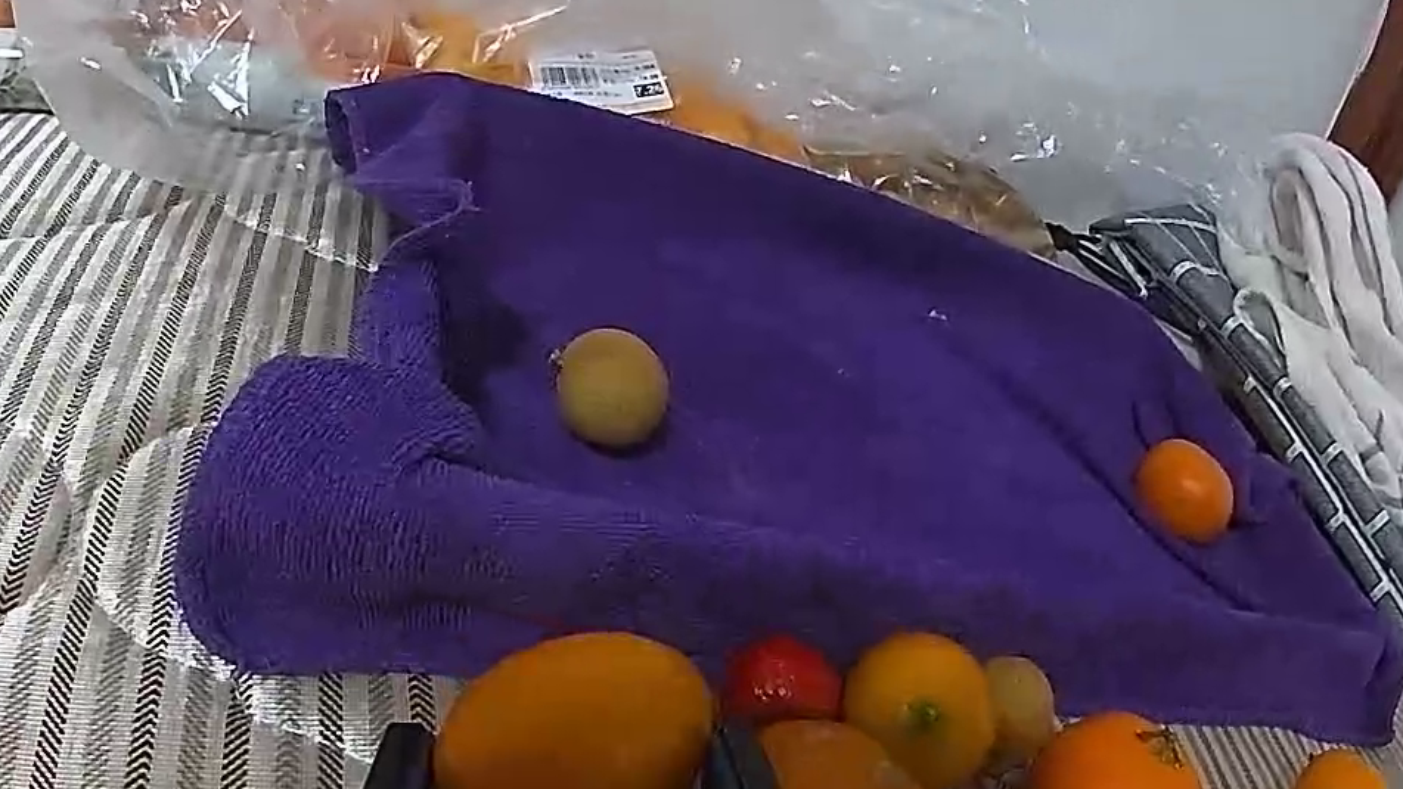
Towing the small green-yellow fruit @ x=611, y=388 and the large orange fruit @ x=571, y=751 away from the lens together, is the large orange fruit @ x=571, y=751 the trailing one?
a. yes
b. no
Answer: a. yes
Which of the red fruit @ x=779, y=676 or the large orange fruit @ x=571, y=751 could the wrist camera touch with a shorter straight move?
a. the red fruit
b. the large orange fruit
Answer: b. the large orange fruit
